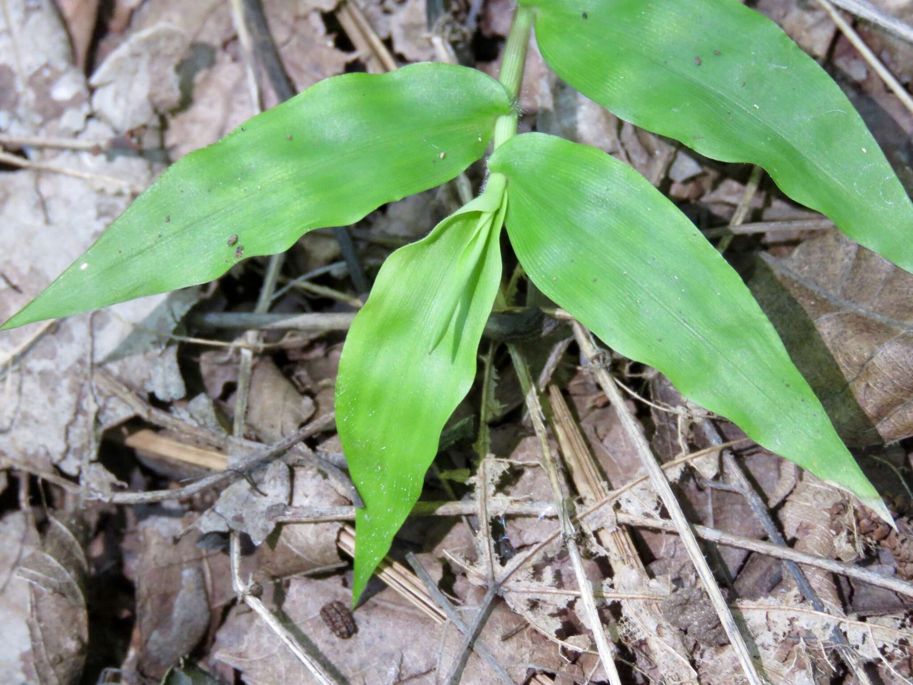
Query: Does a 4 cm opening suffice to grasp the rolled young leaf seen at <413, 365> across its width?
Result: Yes.
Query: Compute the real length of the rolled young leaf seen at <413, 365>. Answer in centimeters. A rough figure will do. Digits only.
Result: 6
